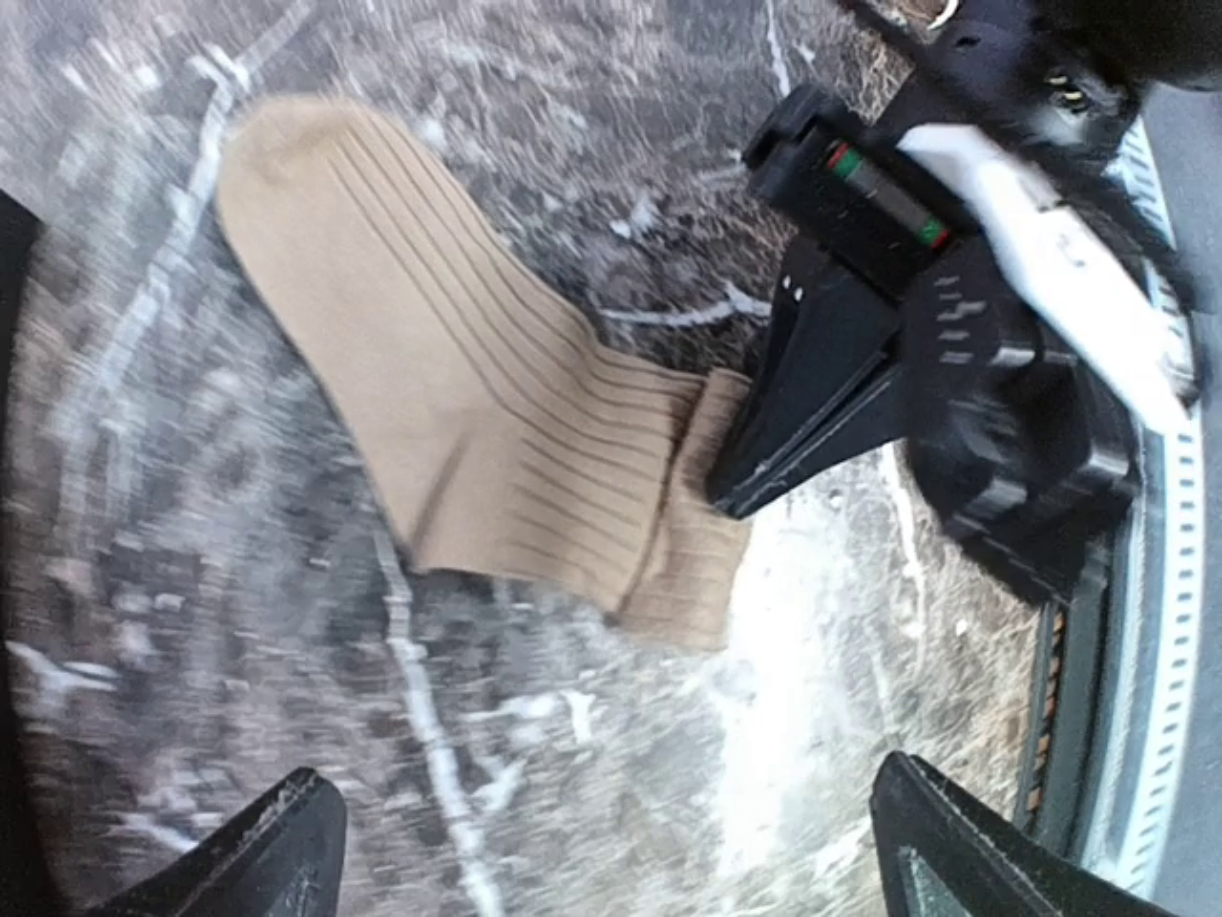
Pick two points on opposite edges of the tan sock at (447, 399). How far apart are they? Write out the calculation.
True size ≈ 8.1 cm
Endpoints: (376, 486), (542, 285)
Apparent size = sqrt((542 - 376)^2 + (486 - 285)^2) = 261 px
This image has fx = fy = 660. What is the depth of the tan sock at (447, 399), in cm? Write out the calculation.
Depth = focal length * true size / apparent size = 660 * 8.1 / 261 = 20.5 cm
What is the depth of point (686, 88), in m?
0.218
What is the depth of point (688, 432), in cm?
19.9
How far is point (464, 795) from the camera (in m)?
0.183
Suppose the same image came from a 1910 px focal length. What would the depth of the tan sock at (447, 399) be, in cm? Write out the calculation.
Depth = focal length * true size / apparent size = 1910 * 8.1 / 261 = 59.3 cm
